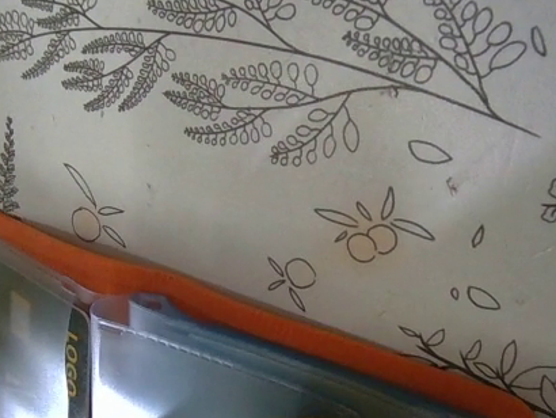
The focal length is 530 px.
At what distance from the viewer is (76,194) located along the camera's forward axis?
117 mm

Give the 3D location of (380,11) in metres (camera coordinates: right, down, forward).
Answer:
(0.015, -0.029, 0.079)

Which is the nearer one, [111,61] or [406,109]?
[406,109]

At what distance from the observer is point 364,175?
8.5 cm

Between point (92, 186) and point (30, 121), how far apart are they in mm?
22

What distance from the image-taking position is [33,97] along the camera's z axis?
11.7cm

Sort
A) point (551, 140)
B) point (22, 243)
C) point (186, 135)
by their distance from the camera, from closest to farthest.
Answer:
1. point (551, 140)
2. point (186, 135)
3. point (22, 243)

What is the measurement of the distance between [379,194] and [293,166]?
1.6cm

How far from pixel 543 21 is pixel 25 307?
0.117 meters

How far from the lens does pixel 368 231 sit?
86 millimetres

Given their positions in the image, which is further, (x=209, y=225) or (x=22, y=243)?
(x=22, y=243)

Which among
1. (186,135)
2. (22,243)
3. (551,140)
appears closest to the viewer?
(551,140)

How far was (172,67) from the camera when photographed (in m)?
0.098

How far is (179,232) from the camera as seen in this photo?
0.344 ft

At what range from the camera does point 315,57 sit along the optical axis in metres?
0.085

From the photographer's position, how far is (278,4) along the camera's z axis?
8.6cm

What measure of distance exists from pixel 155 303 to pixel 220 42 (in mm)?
50

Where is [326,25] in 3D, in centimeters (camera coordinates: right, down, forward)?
(0.7, -2.8, 8.3)

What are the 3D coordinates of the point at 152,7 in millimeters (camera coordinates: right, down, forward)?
(-23, -36, 98)

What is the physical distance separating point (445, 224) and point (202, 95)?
4.8cm

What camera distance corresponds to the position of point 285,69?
88mm

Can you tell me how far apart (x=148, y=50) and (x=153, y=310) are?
49 millimetres

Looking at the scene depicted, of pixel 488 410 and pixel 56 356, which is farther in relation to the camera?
pixel 56 356
